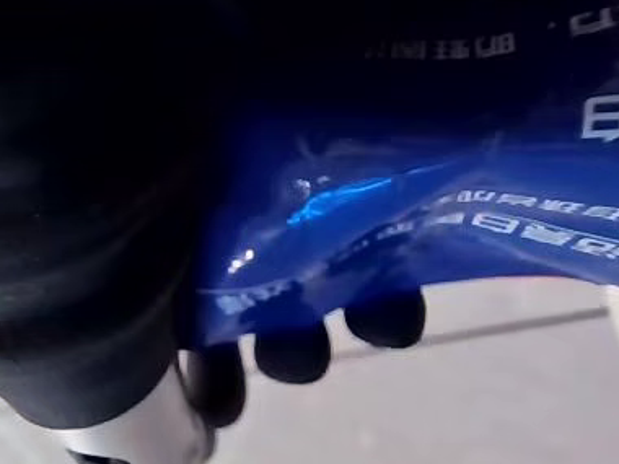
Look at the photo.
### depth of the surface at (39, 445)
It's roughly 87.0 cm from the lens.

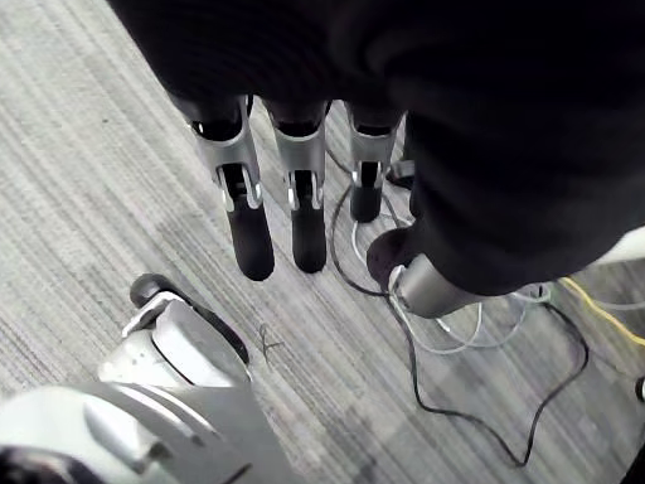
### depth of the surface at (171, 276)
It's roughly 58.1 cm from the lens.

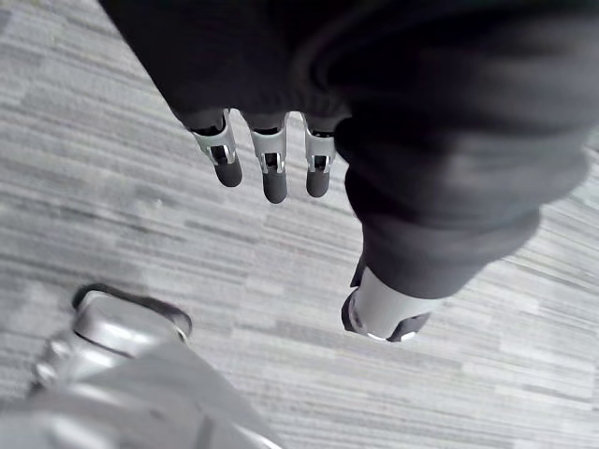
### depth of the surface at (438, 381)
It's roughly 62.8 cm from the lens.

